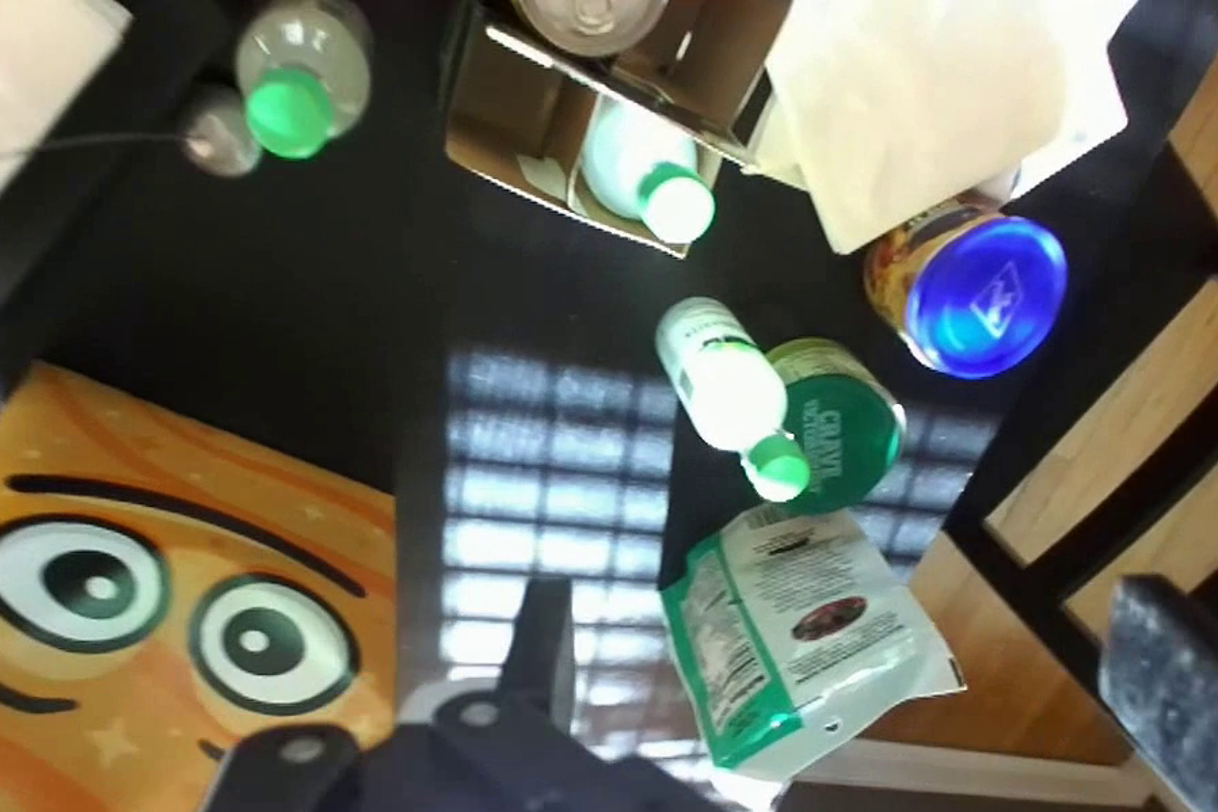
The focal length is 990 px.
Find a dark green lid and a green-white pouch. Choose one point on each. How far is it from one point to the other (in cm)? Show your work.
Dark green lid: pixel (849, 433), depth ≈ 55.6 cm
Green-white pouch: pixel (803, 637), depth ≈ 53.4 cm
Gap in the image plane ≈ 11.5 cm
Depth gap = 55.6 − 53.4 = 2.2 cm
Straight-line distance = √(gap in the image plane² + depth gap²) = √(11.5² + 2.2²) = 11.7 cm
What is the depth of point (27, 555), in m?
0.412
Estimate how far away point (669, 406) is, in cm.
60.1
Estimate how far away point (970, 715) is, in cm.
200.9
